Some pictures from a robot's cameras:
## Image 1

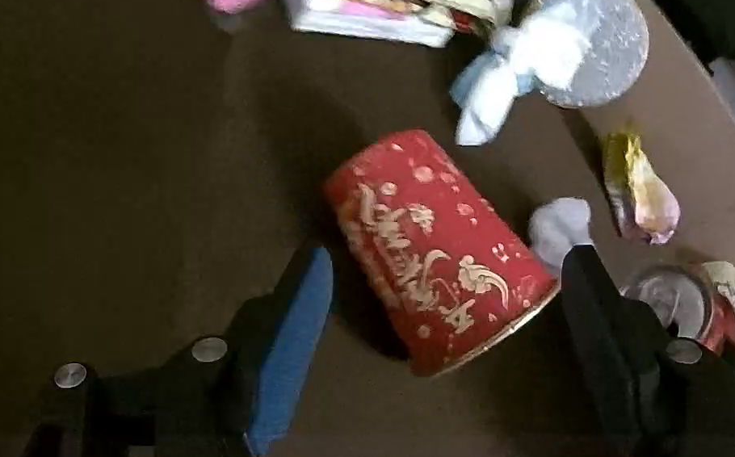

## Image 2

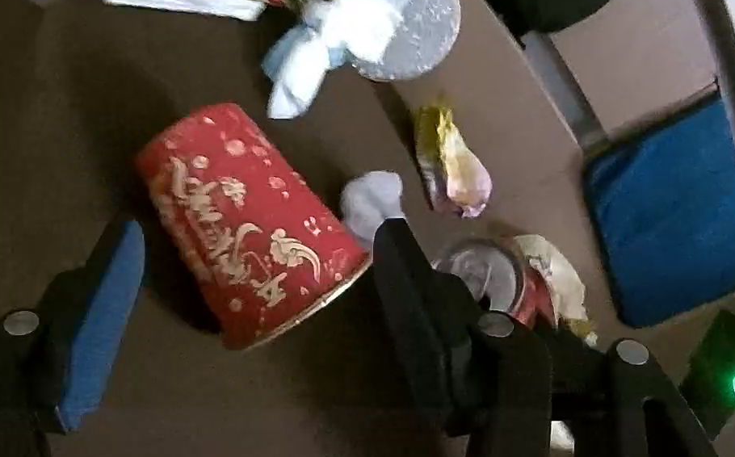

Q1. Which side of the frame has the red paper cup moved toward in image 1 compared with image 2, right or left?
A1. Right.

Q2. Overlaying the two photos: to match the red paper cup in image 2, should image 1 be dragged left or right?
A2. Left.

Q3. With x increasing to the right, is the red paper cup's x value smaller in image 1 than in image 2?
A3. No.

